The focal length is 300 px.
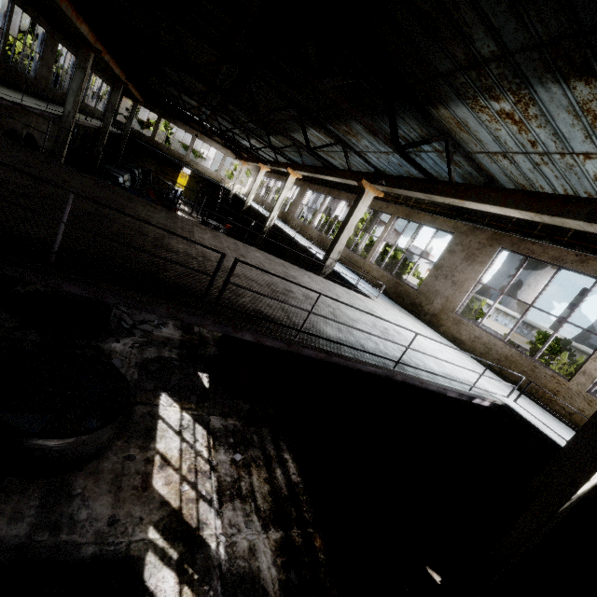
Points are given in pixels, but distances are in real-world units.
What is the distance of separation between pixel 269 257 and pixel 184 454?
4.93 meters

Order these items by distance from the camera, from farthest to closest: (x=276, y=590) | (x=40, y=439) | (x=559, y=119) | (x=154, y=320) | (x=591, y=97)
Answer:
1. (x=154, y=320)
2. (x=559, y=119)
3. (x=591, y=97)
4. (x=276, y=590)
5. (x=40, y=439)

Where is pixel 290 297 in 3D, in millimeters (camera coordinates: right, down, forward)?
(-144, -25, 5434)

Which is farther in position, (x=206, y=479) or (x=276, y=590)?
(x=206, y=479)

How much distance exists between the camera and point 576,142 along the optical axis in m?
6.51

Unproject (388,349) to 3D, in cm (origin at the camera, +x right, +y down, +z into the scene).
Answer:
(166, 94, 550)

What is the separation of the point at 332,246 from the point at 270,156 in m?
25.2

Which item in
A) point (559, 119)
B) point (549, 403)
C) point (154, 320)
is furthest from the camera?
point (154, 320)

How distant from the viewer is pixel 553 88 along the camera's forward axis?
5543mm

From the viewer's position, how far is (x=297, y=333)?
3.95m

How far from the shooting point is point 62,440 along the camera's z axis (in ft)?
15.0

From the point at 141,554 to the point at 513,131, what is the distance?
11.3 meters

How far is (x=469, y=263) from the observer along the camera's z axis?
10.7 metres

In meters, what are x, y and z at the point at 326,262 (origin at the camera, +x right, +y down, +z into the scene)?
(1.24, -1.56, 12.98)

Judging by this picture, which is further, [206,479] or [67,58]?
[67,58]

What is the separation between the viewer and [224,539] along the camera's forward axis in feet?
16.9

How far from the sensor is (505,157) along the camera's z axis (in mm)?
8555

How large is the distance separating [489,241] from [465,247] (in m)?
0.81

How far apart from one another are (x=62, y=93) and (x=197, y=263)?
26.6 meters

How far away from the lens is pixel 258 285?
5.08 metres

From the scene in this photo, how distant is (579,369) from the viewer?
24.3 ft

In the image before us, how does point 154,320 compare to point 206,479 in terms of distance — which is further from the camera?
point 154,320

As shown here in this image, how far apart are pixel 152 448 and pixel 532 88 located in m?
10.3
